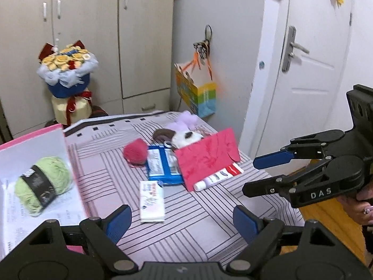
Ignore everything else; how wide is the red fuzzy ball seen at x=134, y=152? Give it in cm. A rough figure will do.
6 centimeters
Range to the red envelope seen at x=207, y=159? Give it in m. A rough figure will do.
0.42 meters
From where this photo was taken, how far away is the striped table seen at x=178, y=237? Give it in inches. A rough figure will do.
12 inches
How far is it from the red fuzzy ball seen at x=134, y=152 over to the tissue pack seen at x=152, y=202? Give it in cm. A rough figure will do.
13 centimeters
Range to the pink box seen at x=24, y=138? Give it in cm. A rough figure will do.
32 centimeters
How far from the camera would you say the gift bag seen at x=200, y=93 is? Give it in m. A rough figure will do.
0.86 meters
